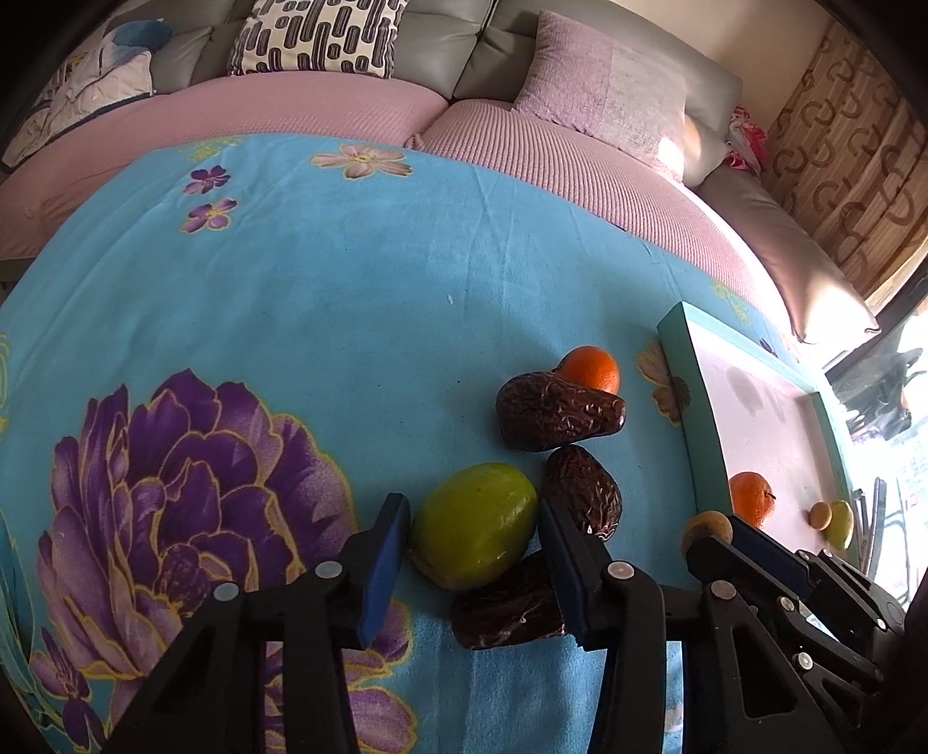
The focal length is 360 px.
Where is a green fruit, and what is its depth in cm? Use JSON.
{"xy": [475, 525], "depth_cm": 10.5}
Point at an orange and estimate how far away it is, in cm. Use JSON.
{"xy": [587, 365], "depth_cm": 16.1}
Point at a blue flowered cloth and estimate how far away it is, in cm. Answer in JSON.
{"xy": [262, 336], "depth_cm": 14.4}
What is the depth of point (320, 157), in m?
0.231
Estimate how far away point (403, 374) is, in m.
0.159
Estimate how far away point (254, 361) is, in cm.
13.8
